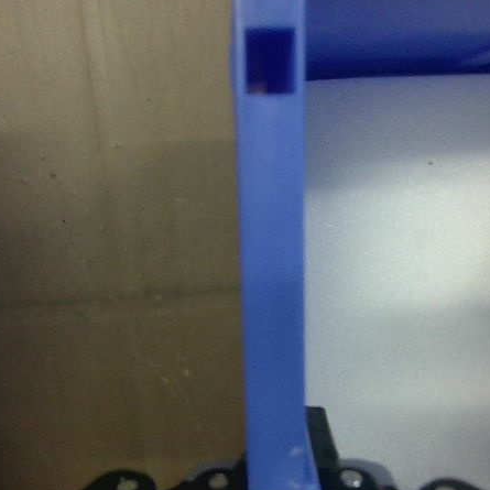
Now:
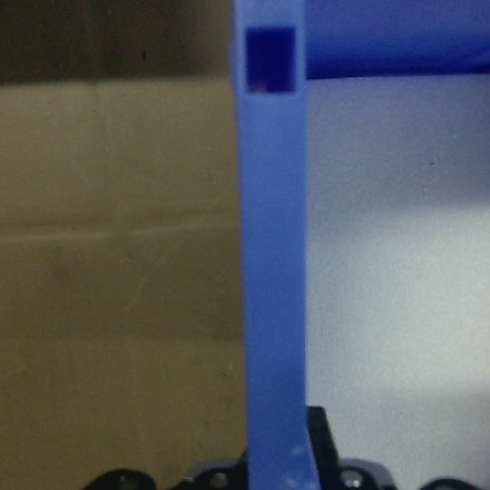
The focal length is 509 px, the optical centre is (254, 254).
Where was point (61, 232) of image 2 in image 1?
out of view
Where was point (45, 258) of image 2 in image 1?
out of view
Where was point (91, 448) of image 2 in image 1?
out of view
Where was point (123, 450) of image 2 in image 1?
out of view
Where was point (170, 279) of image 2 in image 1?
out of view
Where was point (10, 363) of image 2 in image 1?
out of view
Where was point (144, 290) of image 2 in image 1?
out of view
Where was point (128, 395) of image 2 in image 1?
out of view
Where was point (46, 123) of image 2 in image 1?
out of view
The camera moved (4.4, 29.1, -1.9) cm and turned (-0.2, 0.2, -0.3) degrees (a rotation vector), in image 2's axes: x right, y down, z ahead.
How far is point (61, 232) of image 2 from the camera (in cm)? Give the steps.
In image 1: out of view, so can't triangulate
Estimated depth ≈ 37.2 cm
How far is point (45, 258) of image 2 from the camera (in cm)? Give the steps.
In image 1: out of view, so can't triangulate
Estimated depth ≈ 37.7 cm
